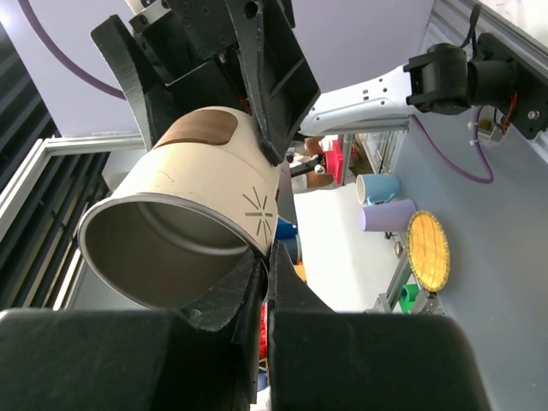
Operator: camera to pixel (x=68, y=213) distance pls
Use cm. Tell me briefly.
Robot: 308.2 cm, roughly.
Operator: Please report the distance between the lens and pixel (x=348, y=40). Use cm. Answer in a sentence.
Robot: Pixel (x=348, y=40) sits about 72.3 cm away.
Operator: For this photo, is pixel (x=122, y=262) or pixel (x=503, y=227) closer to the camera? Answer in a sentence.
Robot: I'd say pixel (x=122, y=262).
Operator: How far away does pixel (x=329, y=207) sit from the point where this was shot? Use cm. Answer in a sentence.
Robot: Its depth is about 215.4 cm.
Operator: Distance from camera to pixel (x=20, y=14): does it exceed 30 cm? Reply YES or NO.
Robot: YES
